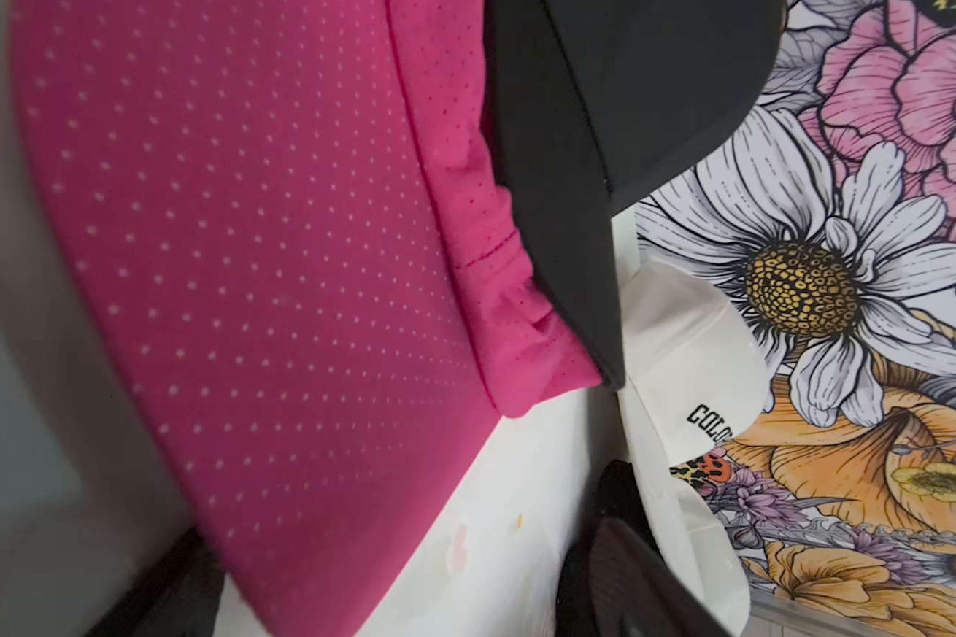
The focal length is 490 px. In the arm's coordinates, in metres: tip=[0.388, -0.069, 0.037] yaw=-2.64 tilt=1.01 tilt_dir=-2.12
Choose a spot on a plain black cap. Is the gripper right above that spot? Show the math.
Plain black cap: pixel (635, 15)
Where the gripper would land: (300, 502)
Offset right in the picture ≈ 0.117 m
Offset up in the picture ≈ 0.133 m
Picture right, in the arm's axes = (cos(yaw), sin(yaw)) = (cos(-2.64), sin(-2.64)) = (-0.877, -0.481)
Picture up, in the arm's axes = (-sin(yaw), cos(yaw)) = (0.481, -0.877)
Move = offset right × picture right + offset up × picture up = 0.117 × (-0.877, -0.481) + 0.133 × (0.481, -0.877) = (-0.039, -0.173) m
New position = tip + move = (0.388, -0.069) + (-0.039, -0.173) = (0.349, -0.242) m
Length of the move = √((-0.039)² + (-0.173)²) = 0.177 m
Lined up (within 0.02 m)? 0.177 ≥ 0.02, so no
